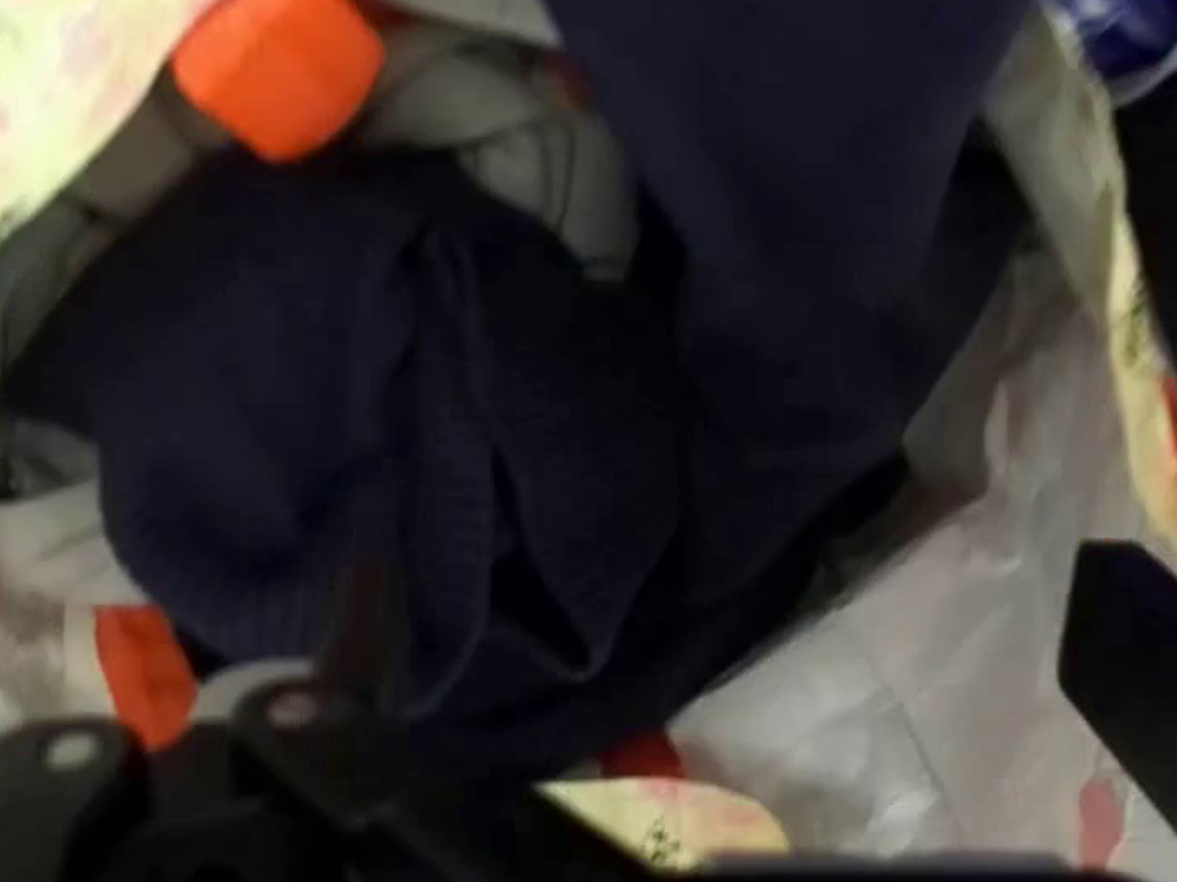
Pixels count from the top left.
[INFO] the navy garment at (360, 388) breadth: 21 cm
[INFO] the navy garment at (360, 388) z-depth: 38 cm
